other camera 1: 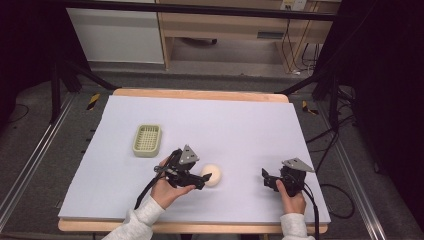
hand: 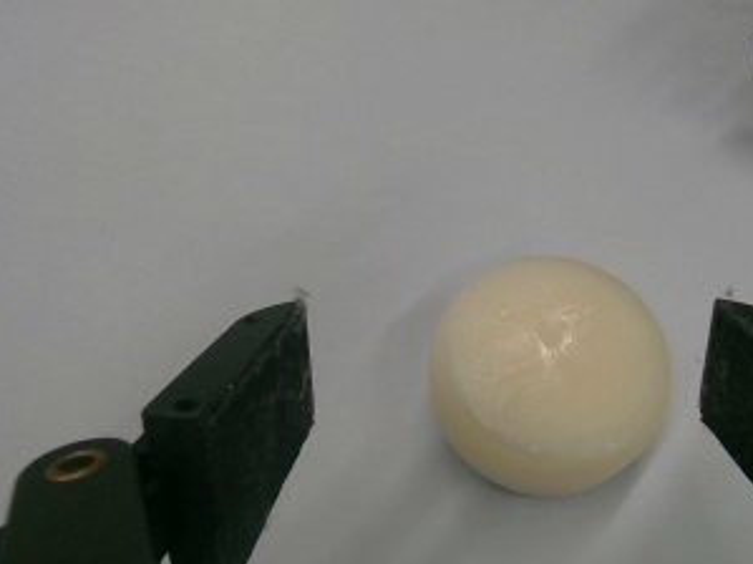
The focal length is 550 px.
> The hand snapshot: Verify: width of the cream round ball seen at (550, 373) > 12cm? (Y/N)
N.
